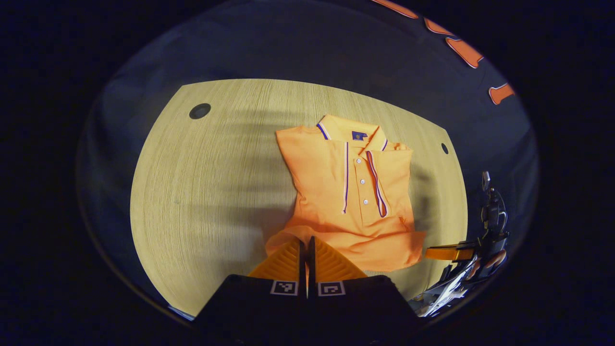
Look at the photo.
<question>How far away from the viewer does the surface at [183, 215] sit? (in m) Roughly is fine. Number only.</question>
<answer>0.21</answer>
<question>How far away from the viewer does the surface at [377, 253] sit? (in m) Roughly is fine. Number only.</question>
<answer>0.24</answer>
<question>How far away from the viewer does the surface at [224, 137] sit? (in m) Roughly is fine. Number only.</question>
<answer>0.28</answer>
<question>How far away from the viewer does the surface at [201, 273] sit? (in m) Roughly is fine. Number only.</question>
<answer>0.17</answer>
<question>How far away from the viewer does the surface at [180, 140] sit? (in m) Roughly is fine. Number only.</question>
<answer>0.26</answer>
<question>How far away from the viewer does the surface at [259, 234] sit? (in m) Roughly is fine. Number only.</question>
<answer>0.23</answer>
